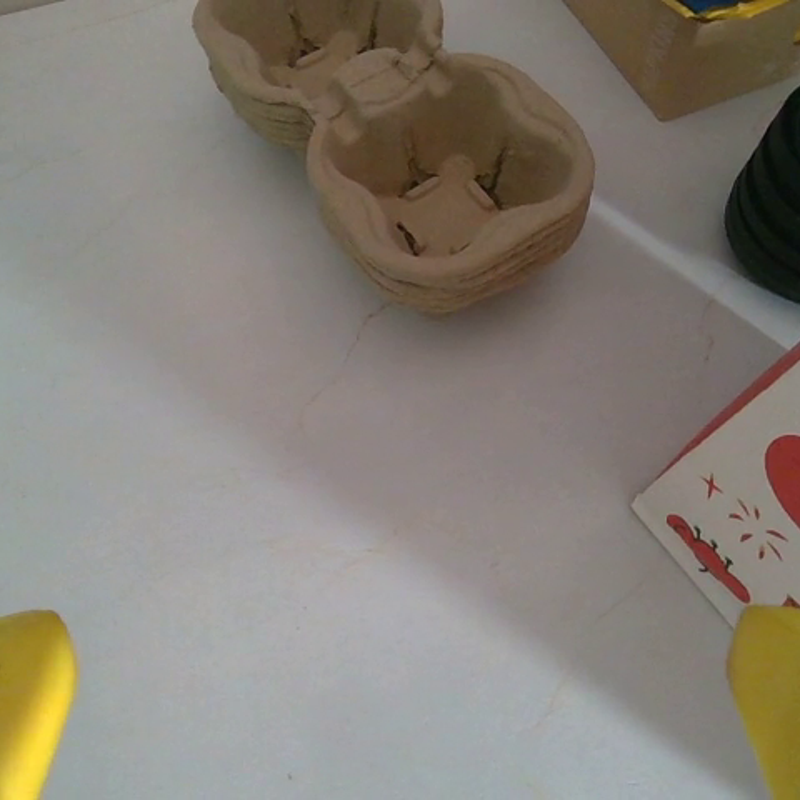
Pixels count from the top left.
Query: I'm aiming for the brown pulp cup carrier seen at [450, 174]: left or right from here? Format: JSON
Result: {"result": "right"}
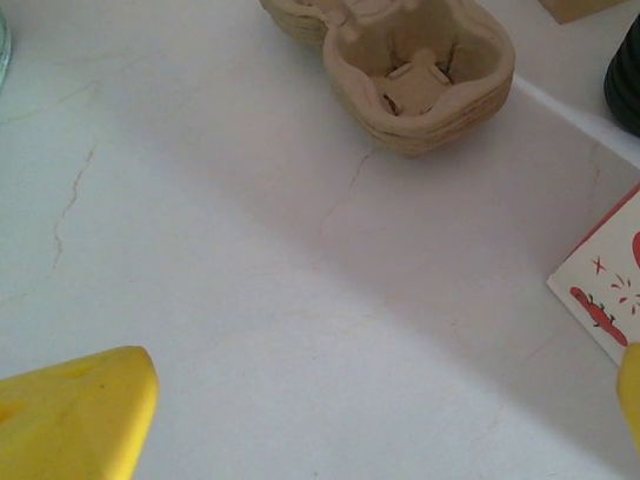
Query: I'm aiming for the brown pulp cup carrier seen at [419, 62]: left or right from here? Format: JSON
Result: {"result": "right"}
